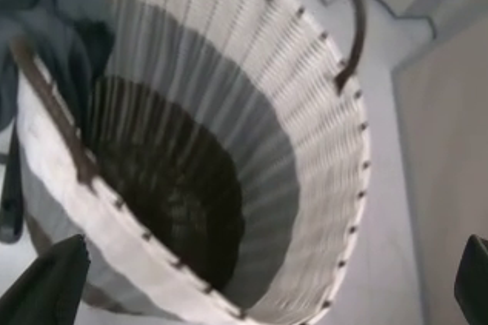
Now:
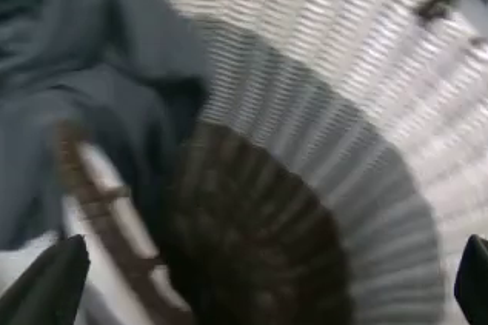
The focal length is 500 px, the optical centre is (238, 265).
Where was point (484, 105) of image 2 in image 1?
[308, 57]
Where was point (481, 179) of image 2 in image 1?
[315, 111]
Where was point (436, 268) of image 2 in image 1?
[293, 182]
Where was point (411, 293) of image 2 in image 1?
[279, 204]
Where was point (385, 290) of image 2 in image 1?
[264, 207]
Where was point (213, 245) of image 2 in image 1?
[137, 187]
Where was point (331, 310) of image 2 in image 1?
[230, 232]
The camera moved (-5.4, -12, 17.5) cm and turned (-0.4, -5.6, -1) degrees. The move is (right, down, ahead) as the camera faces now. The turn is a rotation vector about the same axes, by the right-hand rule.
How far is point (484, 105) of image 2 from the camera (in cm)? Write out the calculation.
Same point in image 1: (308, 57)
Lens distortion: small
Corrected for the turn = (308, 57) rotated by (0.4, 5.6, 1) degrees = (363, 51)
Parallax in x = 363 - 484 = -121 px
Pixels from centre = 363 - 238 = 125 px
Depth = (focal length × move right - pixels from centre × move ahead) / parallax = (500 × (-5.4) - 125 × 17.5) / (-121) = (-2700 - 2187.5) / (-121) = -4887.5 / (-121) = 40.4 cm
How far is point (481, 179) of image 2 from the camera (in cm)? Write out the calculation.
Same point in image 1: (315, 111)
Lens distortion: small
Corrected for the turn = (315, 111) rotated by (0.4, 5.6, 1) degrees = (369, 106)
Parallax in x = 369 - 481 = -112 px
Pixels from centre = 369 - 238 = 131 px
Depth = (focal length × move right - pixels from centre × move ahead) / parallax = (500 × (-5.4) - 131 × 17.5) / (-112) = (-2700 - 2292.5) / (-112) = -4992.5 / (-112) = 44.6 cm
